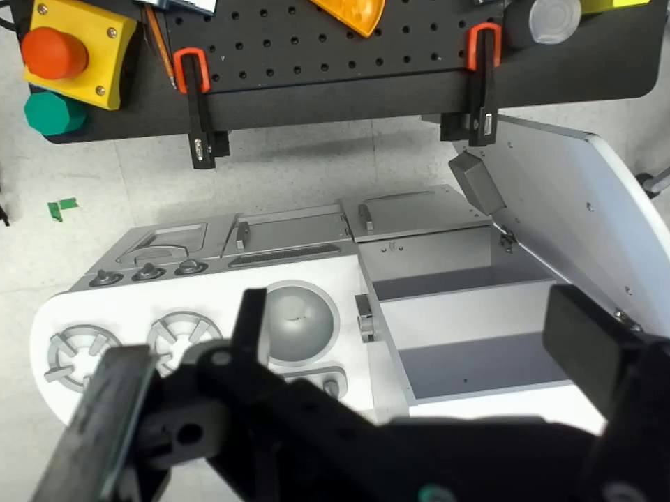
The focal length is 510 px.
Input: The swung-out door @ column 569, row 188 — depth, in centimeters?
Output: 52.2 centimeters
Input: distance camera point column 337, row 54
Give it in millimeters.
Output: 496 millimeters
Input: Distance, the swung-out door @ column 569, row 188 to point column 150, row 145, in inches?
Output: 38.8 inches
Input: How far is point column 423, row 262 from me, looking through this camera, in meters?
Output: 0.952 meters
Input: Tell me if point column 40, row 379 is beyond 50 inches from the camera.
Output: no
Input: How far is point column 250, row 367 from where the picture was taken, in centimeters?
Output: 11.0 centimeters
